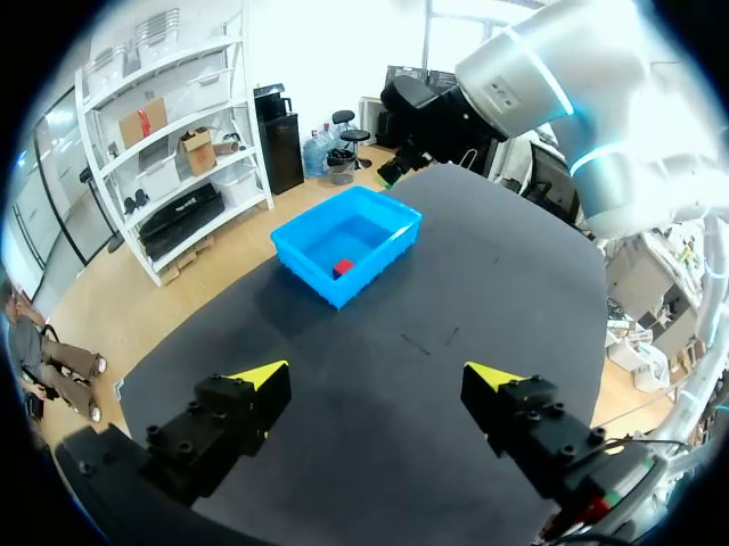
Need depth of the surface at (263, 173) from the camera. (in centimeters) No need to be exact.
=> 156 cm
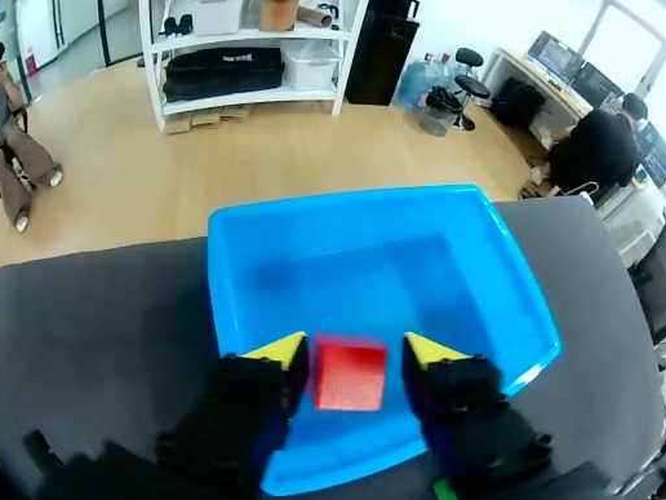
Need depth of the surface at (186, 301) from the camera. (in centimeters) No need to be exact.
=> 20 cm
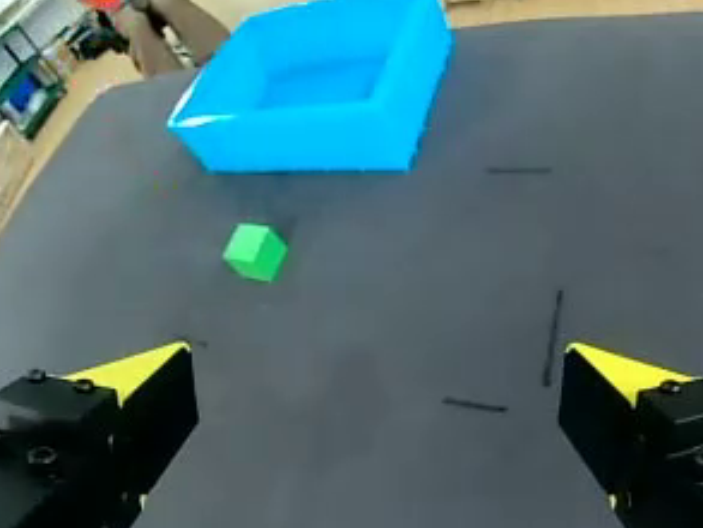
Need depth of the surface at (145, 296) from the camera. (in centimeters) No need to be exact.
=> 43 cm
